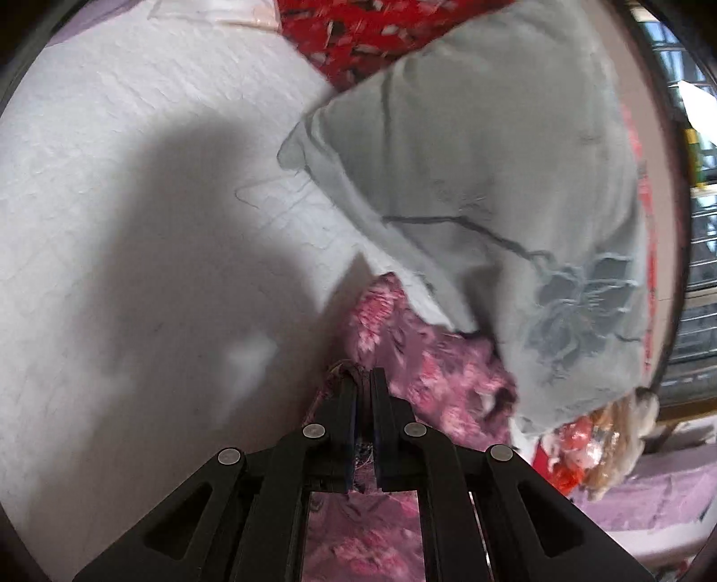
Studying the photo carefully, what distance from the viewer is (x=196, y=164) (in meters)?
0.187

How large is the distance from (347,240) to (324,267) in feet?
0.154

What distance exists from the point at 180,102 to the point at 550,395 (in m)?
0.610

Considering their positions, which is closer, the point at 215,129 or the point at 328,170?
the point at 215,129

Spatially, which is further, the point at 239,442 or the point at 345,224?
the point at 345,224

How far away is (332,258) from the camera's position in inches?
11.33

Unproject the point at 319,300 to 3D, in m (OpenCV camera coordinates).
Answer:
(-0.041, -0.002, 0.272)

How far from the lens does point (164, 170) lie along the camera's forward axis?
0.549ft

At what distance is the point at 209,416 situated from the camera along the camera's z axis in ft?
0.618

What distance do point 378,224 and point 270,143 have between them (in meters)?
0.147

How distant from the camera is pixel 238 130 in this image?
0.214 metres

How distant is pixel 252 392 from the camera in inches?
8.57

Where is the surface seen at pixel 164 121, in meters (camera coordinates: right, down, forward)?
(-0.174, -0.161, 0.159)

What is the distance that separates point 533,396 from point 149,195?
0.540m

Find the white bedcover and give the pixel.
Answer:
[134, 156]

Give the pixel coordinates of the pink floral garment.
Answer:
[426,366]

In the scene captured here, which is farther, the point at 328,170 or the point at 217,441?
the point at 328,170

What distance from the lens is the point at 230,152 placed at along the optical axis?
0.210 metres

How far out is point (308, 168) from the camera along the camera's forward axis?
27.2cm

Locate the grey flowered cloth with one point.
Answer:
[493,178]
